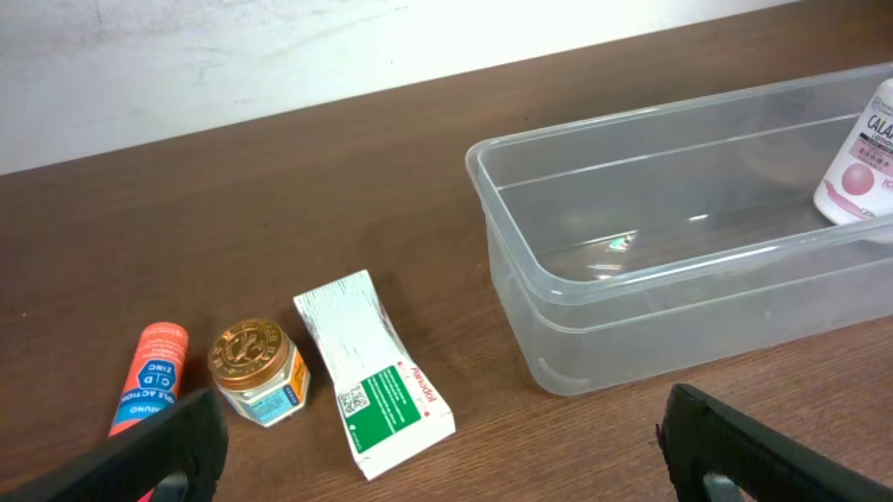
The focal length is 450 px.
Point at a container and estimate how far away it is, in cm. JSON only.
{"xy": [727, 279], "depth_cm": 19.9}
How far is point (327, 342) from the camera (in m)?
0.255
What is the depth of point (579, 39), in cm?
64.8
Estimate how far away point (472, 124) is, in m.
0.501
